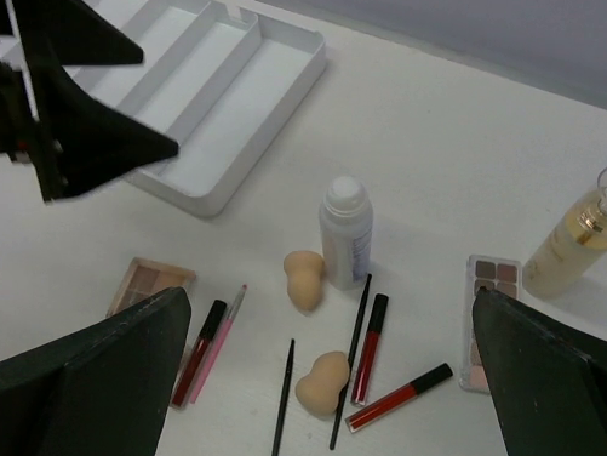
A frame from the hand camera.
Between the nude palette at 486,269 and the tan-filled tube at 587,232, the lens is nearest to the tan-filled tube.
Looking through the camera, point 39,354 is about 9.2 cm away.
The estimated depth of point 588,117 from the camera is 53.7 cm.
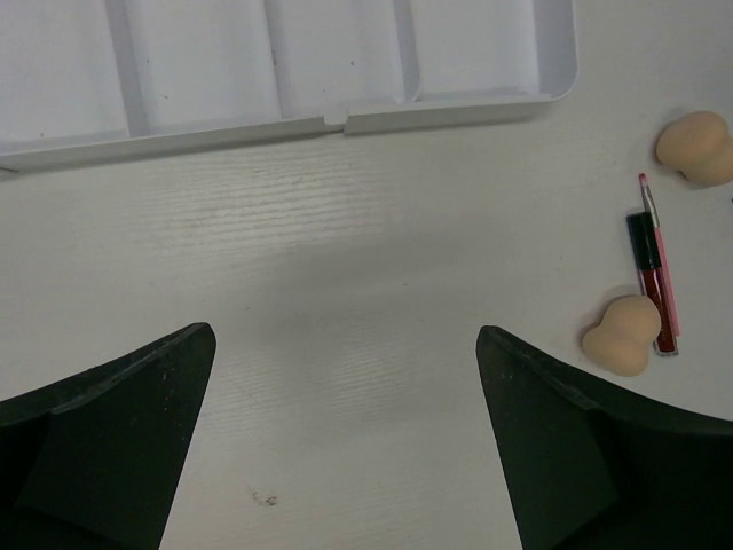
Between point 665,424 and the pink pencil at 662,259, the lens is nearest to point 665,424.
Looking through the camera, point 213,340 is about 15.1 cm away.
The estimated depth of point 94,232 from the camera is 26.5 cm.
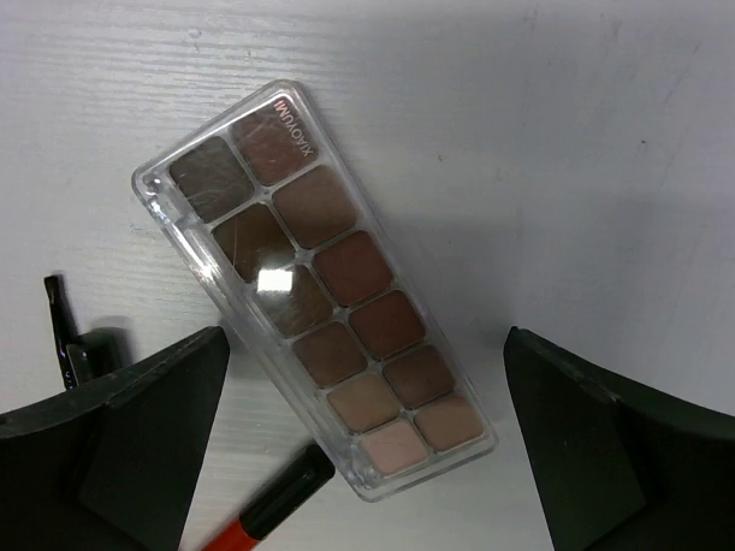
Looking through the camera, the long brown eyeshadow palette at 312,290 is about 14.3 cm away.
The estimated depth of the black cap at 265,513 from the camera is 16.3 cm.
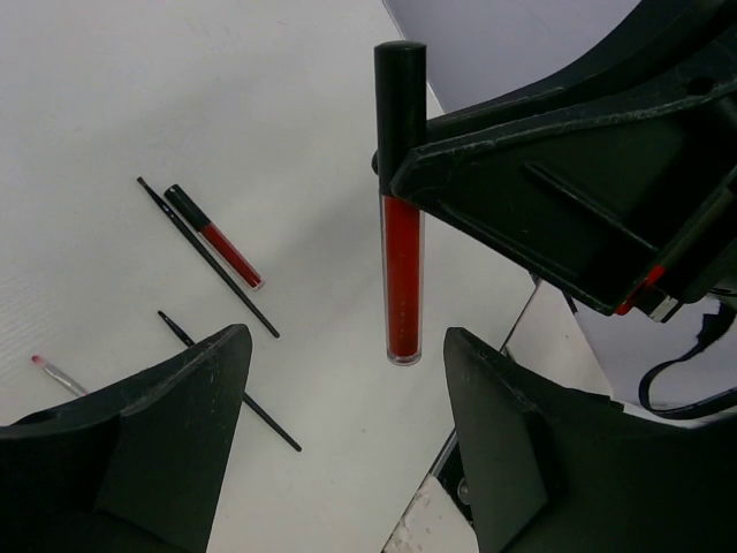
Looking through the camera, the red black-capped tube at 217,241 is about 34.9 cm away.
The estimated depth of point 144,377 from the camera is 9.7 cm.
